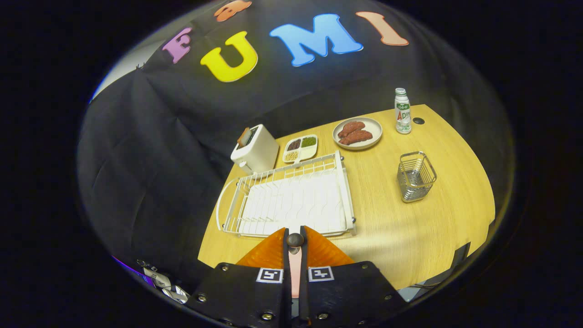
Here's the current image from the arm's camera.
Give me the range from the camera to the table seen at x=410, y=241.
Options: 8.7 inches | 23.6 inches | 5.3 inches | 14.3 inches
8.7 inches
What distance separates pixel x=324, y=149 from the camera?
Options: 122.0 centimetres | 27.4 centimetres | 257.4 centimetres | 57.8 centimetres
57.8 centimetres
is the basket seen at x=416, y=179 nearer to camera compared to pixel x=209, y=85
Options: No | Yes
Yes
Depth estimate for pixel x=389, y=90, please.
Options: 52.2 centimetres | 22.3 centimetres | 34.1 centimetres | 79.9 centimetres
52.2 centimetres
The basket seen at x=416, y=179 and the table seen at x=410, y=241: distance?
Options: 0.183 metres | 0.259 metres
0.183 metres
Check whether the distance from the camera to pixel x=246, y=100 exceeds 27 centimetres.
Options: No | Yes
Yes
